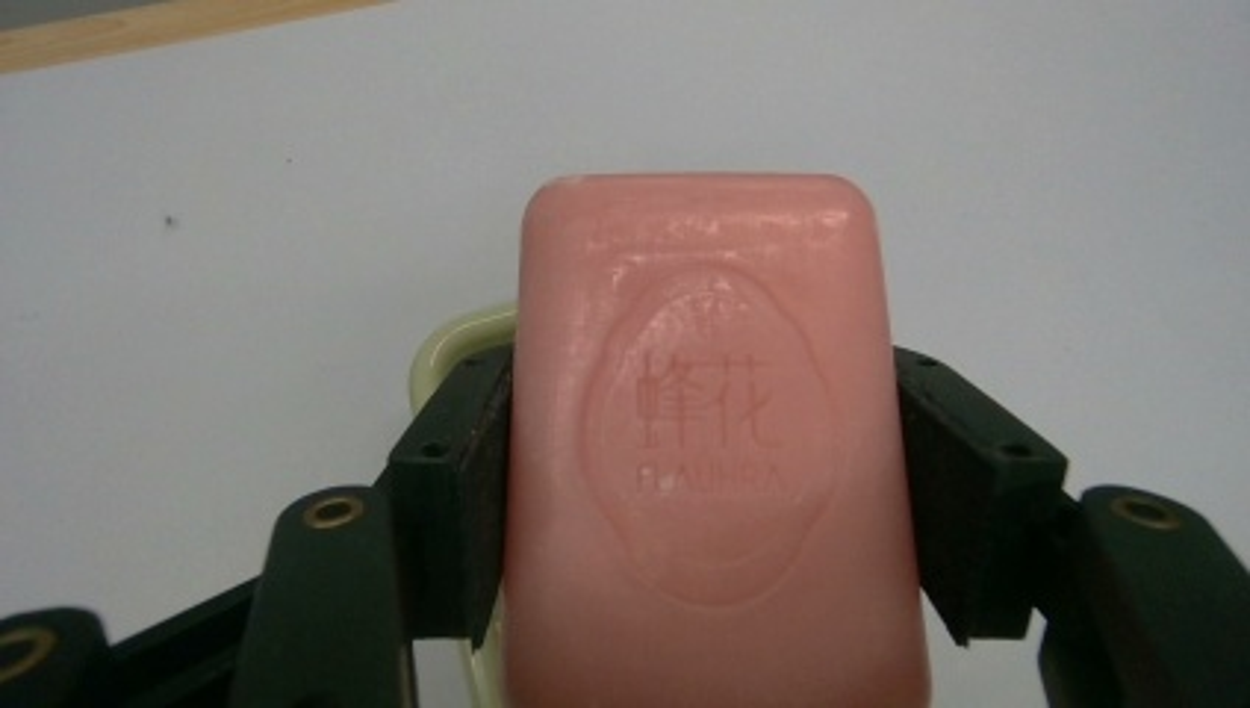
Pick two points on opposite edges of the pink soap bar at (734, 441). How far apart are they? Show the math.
Actual span ≈ 5.0 cm
Edges: (514, 441), (900, 441)
Apparent span = 900 - 514 = 386 px
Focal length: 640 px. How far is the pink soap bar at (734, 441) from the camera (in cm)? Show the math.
Distance from the camera = focal length × actual span / apparent span = 640 × 5.0 / 386 = 8.3 cm
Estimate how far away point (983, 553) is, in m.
0.07
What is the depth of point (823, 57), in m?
0.28
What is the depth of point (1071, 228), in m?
0.23
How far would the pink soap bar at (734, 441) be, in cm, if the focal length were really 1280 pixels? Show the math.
Distance from the camera = focal length × actual span / apparent span = 1280 × 5.0 / 386 = 16.6 cm
